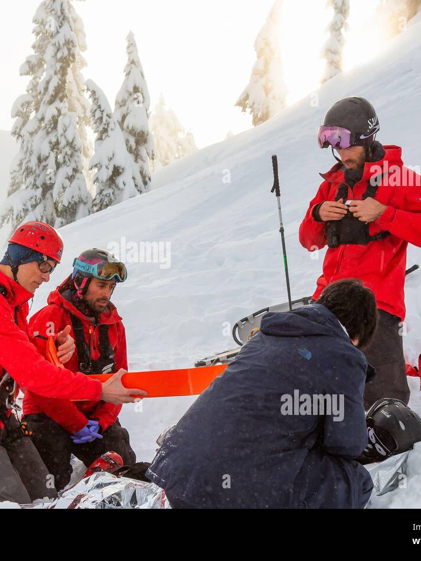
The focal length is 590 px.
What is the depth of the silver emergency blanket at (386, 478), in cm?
304.5
